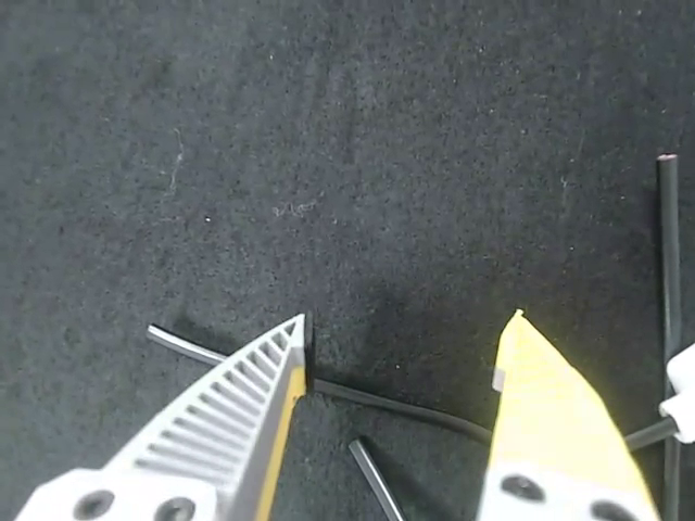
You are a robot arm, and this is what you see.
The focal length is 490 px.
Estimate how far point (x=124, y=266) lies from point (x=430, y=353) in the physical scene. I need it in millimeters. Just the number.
97
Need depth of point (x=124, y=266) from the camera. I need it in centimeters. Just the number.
15.3
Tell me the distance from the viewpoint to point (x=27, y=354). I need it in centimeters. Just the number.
15.3
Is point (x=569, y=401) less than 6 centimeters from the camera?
No
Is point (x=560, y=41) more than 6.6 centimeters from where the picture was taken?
Yes
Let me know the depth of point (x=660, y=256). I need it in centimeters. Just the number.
14.6
